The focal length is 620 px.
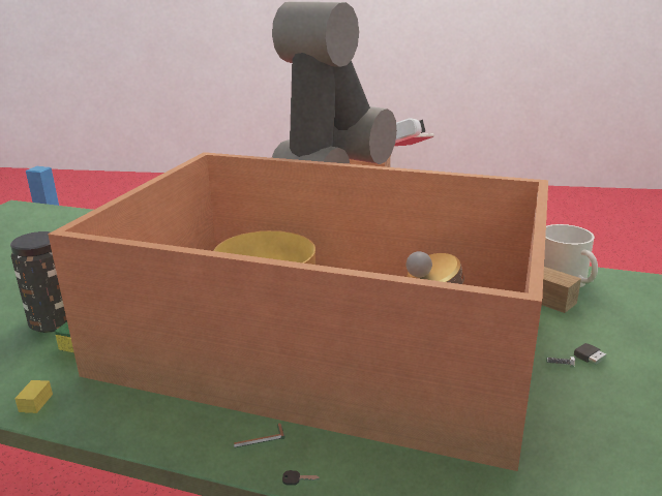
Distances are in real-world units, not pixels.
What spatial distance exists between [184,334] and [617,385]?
0.582m

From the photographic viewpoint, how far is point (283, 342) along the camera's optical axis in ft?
2.417

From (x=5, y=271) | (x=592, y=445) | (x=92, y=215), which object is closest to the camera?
(x=592, y=445)

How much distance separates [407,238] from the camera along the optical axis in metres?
1.057

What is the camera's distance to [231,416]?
0.795 metres

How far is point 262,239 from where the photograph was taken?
3.636ft

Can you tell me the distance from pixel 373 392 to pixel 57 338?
1.661ft

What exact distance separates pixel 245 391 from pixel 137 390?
6.67 inches

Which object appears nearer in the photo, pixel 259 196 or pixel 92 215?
pixel 92 215

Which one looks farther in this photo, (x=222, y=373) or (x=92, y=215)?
(x=92, y=215)

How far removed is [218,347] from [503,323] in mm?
348

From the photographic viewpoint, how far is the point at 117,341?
0.827m

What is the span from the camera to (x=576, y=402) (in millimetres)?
811

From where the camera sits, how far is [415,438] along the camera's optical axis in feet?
2.397

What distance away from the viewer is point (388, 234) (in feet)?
3.495

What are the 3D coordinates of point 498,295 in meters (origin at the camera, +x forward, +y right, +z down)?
(0.625, 0.168, 0.047)

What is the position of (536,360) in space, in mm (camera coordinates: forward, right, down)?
(900, 298, 163)
